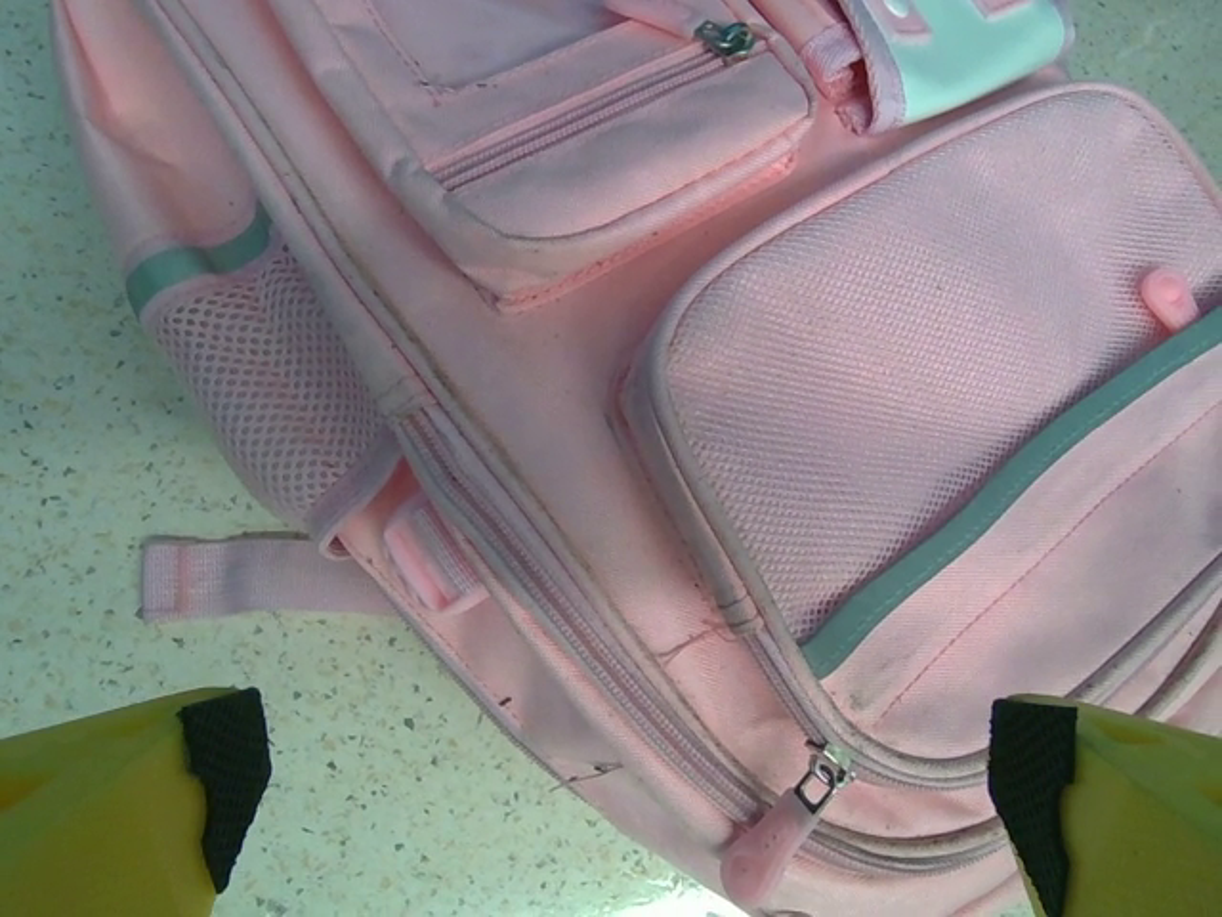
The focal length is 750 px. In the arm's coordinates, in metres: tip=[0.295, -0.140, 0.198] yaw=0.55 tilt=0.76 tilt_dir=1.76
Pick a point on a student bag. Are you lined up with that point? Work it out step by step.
Student bag: pixel (573, 497)
Going straight down, the gripper lands at: (487, 677)
Offset right in the image ≈ 0.010 m
Offset up in the image ≈ 0.041 m
Image right, in the arm's axes = (cos(yaw), sin(yaw)) = (cos(0.55), sin(0.55)) = (0.853, 0.523)
Image up, in the arm's axes = (-sin(yaw), cos(yaw)) = (-0.523, 0.853)
Move = offset right × image right + offset up × image up = 0.010 × (0.853, 0.523) + 0.041 × (-0.523, 0.853) = (-0.013, 0.040) m
Target = tip + move = (0.295, -0.140) + (-0.013, 0.040) = (0.282, -0.100) m
Length of the move = √((-0.013)² + 0.040²) = 0.042 m
Lined up (within 0.02 m)? 0.042 ≥ 0.02, so no
